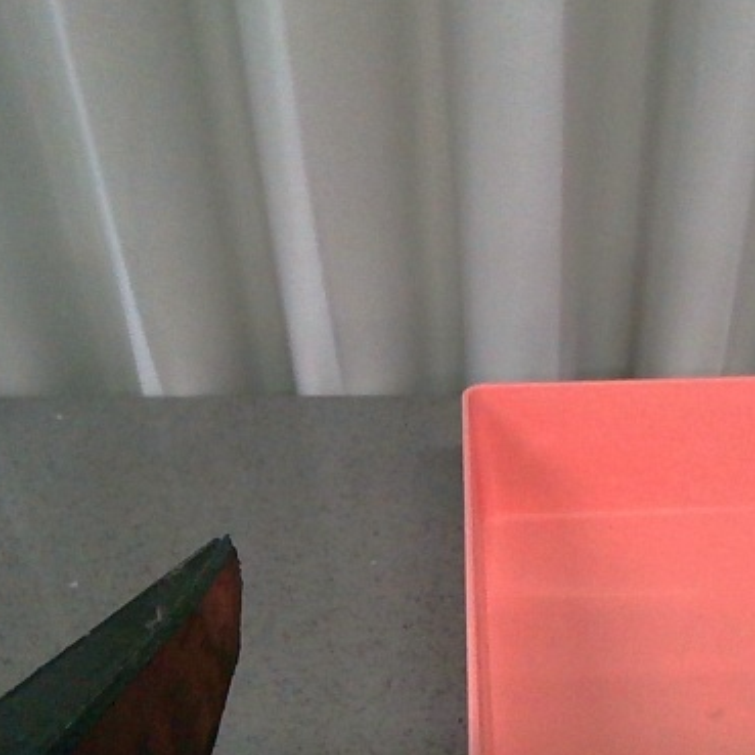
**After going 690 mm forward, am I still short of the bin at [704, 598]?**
No

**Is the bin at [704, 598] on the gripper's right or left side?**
Right

